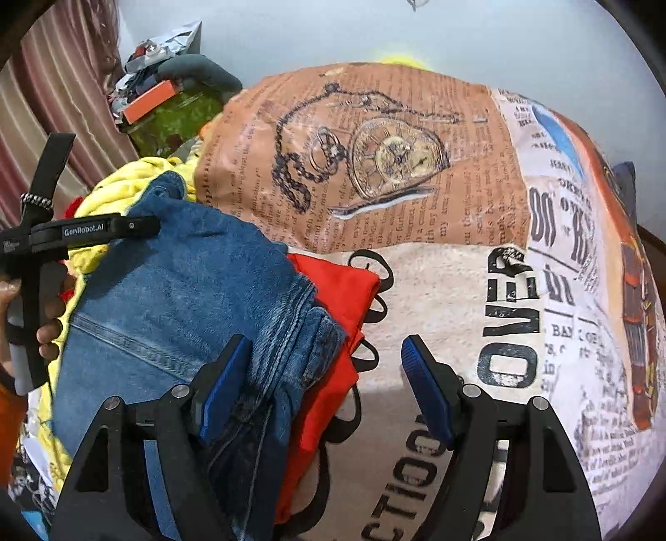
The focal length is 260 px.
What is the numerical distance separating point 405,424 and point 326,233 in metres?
0.206

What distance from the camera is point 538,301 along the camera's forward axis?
119mm

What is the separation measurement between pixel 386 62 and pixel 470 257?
1.078 metres

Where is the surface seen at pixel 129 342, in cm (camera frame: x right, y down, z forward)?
(-11.8, 4.0, 11.8)

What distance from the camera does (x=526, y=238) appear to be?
150 mm

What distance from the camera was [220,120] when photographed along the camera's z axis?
11.10 inches

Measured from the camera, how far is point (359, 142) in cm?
27.0

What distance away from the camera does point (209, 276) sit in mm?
143

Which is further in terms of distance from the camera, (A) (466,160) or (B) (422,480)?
(A) (466,160)

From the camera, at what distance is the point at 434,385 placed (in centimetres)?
7.6

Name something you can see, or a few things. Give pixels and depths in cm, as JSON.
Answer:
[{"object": "orange garment", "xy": [337, 291], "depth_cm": 18.7}, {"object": "newspaper-print cover", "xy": [458, 258], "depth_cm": 17.3}]

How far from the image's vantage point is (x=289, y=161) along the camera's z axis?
27.6 centimetres

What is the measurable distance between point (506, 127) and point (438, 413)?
1.149 feet

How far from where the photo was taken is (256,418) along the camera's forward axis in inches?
3.89

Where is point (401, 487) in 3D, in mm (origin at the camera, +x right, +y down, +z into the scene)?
(38, 103, 89)

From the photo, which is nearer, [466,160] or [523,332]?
[523,332]

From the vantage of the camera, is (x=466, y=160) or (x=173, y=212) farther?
(x=466, y=160)

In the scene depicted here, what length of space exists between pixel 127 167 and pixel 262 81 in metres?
0.290
